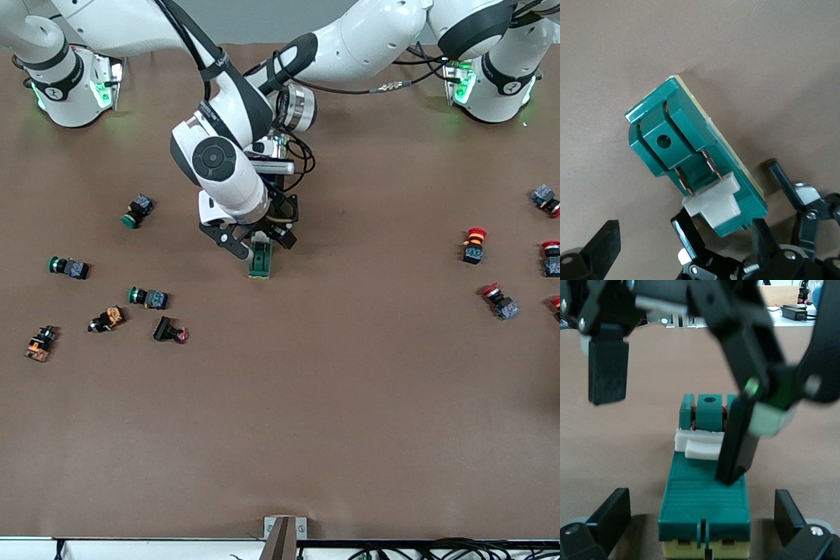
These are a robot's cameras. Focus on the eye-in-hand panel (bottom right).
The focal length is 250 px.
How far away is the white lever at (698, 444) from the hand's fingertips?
The fingertips are 5.1 cm from the white lever at (698, 444).
